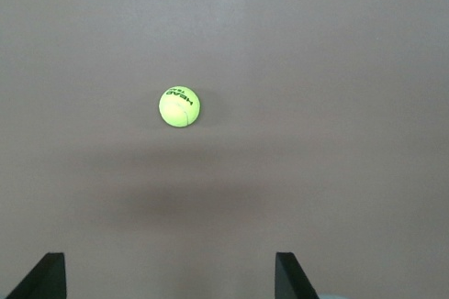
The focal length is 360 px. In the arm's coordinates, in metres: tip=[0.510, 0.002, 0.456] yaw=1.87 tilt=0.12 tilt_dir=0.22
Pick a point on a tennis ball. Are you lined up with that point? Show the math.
Tennis ball: pixel (179, 105)
Going straight down, the gripper lands at: (189, 110)
Gap right in the image: about -0.016 m
Gap up in the image: about 0.008 m
Image right, in the arm's axes = (cos(yaw), sin(yaw)) = (cos(1.87), sin(1.87)) = (-0.295, 0.956)
Image up, in the arm's axes = (-sin(yaw), cos(yaw)) = (-0.956, -0.295)
Move = gap right * image right + gap up * image up = -0.016 * (-0.295, 0.956) + 0.008 * (-0.956, -0.295) = (-0.003, -0.018) m
Goal = tip + move = (0.510, 0.002) + (-0.003, -0.018) = (0.507, -0.016) m
Distance to move = sqrt((-0.003)^2 + (-0.018)^2) = 0.018 m
Lined up (within 0.02 m)? 0.018 < 0.02, so yes
